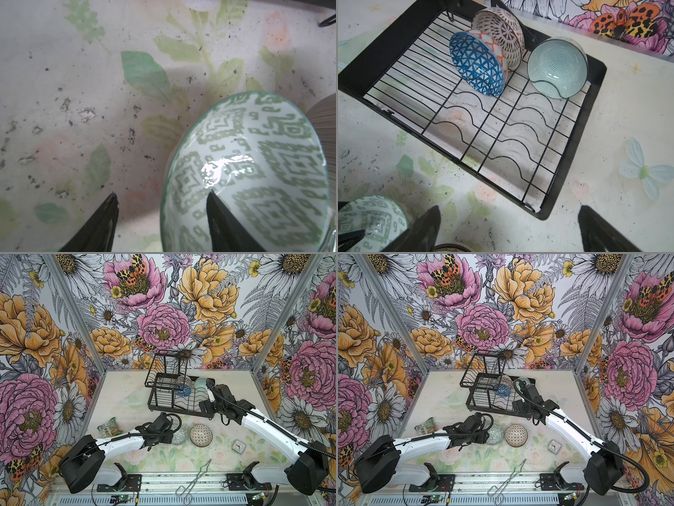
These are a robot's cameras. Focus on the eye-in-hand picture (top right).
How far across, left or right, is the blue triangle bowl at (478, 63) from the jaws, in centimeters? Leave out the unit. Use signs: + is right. -6.2
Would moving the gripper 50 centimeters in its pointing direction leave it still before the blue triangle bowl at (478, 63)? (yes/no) no
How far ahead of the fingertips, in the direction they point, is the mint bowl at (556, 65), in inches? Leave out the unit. 9.5
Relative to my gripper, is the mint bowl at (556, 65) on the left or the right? right
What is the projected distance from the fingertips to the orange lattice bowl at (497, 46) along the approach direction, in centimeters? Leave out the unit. 19.5
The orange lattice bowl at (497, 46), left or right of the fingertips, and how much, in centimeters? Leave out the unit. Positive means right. -1.6
